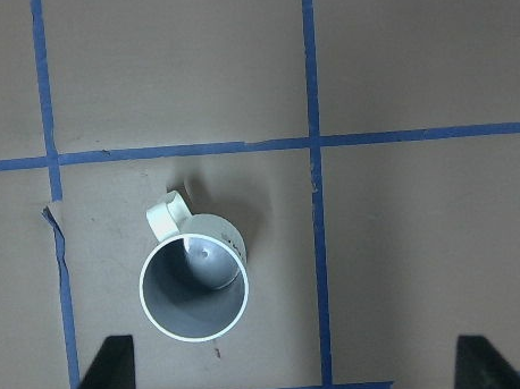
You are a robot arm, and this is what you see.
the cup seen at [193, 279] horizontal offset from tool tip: 2.6 inches to the left.
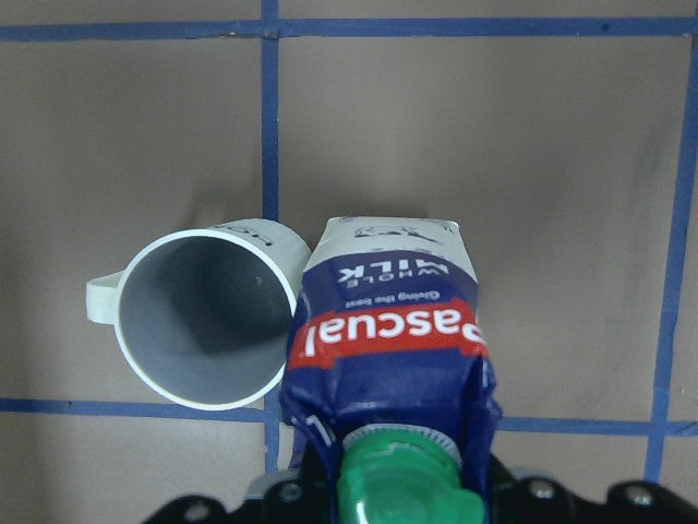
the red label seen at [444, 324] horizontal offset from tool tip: 0.6 inches to the right.
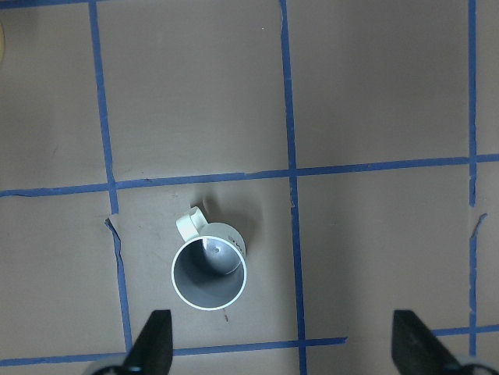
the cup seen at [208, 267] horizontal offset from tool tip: 2.8 inches to the left.
